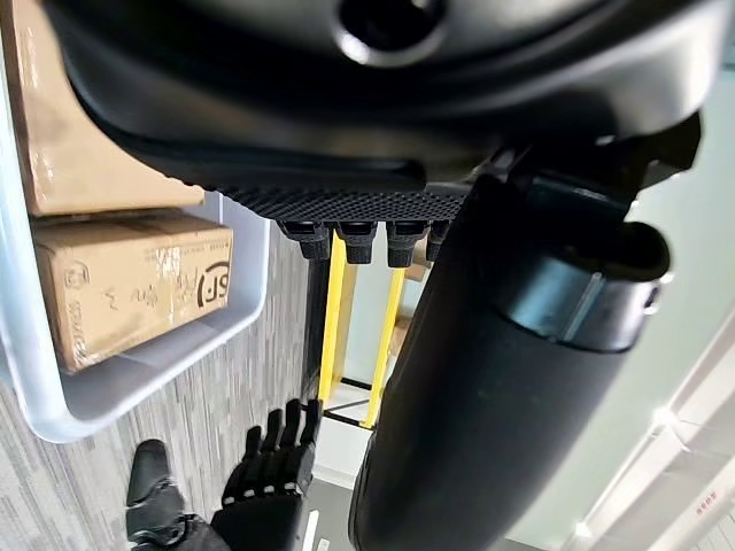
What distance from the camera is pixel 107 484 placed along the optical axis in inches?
36.88

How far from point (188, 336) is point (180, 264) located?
107 millimetres

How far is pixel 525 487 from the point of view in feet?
0.225

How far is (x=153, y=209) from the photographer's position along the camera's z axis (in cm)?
47.5

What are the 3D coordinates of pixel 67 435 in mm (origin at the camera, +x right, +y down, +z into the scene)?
(-295, 135, 320)

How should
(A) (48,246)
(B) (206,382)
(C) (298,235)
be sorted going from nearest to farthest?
(C) (298,235), (A) (48,246), (B) (206,382)

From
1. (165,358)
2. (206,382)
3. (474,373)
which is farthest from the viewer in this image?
(206,382)

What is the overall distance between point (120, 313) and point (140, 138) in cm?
44.9

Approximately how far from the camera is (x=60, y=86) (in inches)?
12.49

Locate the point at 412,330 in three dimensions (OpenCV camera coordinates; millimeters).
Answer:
(6, 8, 74)

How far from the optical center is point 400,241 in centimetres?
14.4

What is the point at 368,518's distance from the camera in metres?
0.085

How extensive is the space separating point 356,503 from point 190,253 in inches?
19.29

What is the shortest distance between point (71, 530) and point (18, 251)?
3.287 ft

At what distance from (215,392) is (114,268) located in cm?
110.2

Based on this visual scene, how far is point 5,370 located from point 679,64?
1.448ft

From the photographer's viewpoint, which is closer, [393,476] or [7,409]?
[393,476]

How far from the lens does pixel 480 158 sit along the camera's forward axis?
55mm

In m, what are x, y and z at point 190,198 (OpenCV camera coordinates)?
(-0.289, -0.138, 0.516)

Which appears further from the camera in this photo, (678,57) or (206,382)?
(206,382)

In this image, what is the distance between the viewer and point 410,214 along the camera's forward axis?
3.73 inches

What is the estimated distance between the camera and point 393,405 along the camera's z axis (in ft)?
0.250

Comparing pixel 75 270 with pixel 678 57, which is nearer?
pixel 678 57
